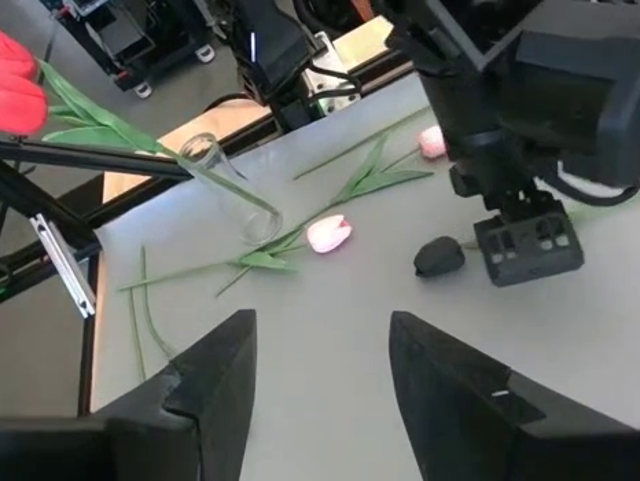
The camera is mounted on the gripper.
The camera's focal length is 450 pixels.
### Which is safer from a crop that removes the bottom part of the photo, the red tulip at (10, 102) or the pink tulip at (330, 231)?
the red tulip

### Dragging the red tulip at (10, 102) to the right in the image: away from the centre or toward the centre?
toward the centre

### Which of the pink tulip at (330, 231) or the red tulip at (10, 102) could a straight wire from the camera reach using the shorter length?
the red tulip

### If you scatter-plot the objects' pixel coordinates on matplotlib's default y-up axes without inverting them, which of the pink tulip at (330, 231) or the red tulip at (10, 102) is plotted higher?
the pink tulip

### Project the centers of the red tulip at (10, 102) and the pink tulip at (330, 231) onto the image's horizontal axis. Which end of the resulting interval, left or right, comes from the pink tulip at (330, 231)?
right

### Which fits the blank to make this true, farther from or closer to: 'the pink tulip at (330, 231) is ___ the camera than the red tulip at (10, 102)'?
farther from

